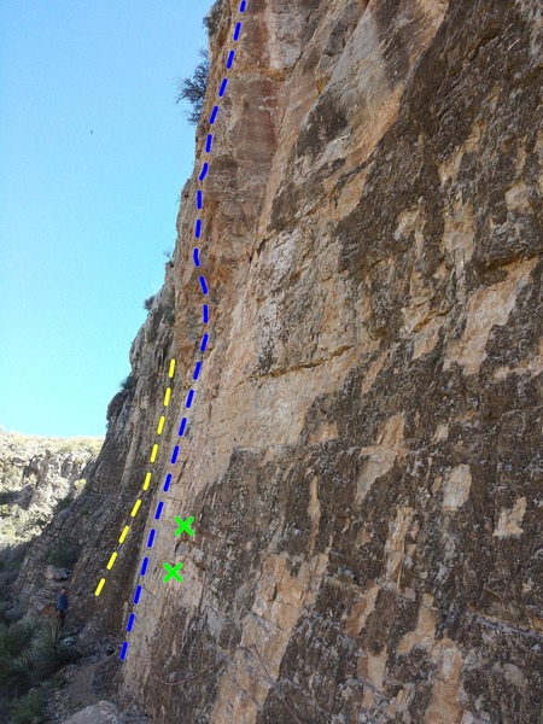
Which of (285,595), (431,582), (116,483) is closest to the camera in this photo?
(431,582)

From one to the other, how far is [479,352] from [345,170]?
2933 mm

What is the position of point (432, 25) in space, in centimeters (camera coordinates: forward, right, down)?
(521, 131, -274)

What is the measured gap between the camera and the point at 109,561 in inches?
557

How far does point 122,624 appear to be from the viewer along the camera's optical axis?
1152cm

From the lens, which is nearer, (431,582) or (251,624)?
(431,582)

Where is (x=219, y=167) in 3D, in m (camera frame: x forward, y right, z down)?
(9.17, -0.75, -2.80)

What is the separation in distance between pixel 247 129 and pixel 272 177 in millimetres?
1091

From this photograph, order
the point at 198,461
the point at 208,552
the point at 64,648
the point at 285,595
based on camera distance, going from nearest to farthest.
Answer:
the point at 285,595 < the point at 208,552 < the point at 198,461 < the point at 64,648

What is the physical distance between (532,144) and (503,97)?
528 mm

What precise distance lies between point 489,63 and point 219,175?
18.2 feet

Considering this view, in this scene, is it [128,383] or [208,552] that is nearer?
[208,552]

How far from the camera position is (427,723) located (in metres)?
3.13

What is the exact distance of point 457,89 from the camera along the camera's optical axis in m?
4.33

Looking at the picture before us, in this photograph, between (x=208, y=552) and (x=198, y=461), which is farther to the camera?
(x=198, y=461)

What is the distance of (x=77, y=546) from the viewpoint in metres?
18.0

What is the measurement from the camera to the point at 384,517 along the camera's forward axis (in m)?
3.96

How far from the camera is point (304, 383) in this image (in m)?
5.77

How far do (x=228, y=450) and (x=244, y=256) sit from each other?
117 inches

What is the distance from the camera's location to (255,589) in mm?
5367

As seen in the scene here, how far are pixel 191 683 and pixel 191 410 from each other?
4.43 m

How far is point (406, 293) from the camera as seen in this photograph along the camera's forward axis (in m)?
4.50

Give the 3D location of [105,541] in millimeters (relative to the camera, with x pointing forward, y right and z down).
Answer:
(15008, -3895, 4206)
